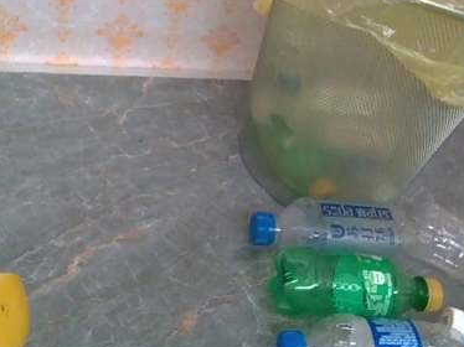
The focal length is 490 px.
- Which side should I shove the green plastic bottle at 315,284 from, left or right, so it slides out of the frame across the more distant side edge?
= right
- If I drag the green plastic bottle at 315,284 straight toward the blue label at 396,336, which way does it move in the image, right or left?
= right
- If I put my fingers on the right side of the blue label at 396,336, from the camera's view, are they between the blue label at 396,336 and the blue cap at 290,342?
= no
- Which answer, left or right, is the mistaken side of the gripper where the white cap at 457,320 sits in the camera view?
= left
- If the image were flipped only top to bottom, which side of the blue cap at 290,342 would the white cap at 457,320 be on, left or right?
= right
